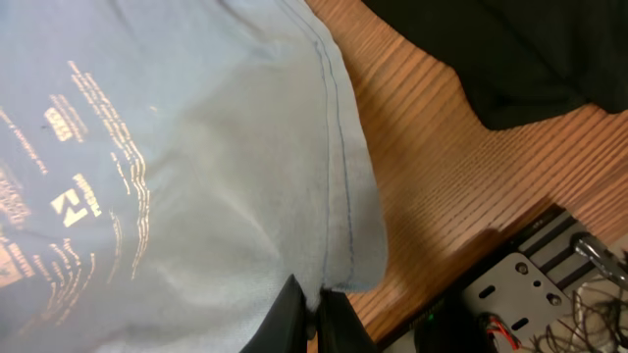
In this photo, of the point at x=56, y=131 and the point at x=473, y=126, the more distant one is the point at x=56, y=131.
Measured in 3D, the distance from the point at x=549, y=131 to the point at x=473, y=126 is 6.3 cm.
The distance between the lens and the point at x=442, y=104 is 28.8 cm.
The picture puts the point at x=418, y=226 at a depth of 31.0 cm.
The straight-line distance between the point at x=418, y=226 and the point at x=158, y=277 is 30.3 cm.
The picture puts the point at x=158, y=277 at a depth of 37.7 cm.
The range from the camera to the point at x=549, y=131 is 27.4 cm.
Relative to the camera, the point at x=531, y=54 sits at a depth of 25.8 cm.
